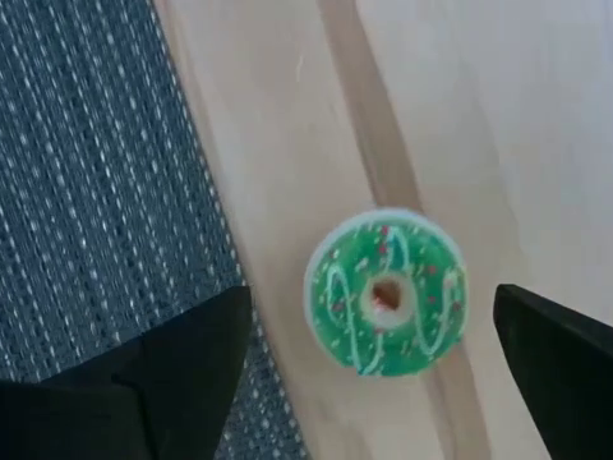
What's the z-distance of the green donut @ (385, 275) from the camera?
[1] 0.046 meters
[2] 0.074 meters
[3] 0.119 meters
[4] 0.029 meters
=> 3
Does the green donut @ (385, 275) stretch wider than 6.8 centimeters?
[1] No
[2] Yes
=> 1
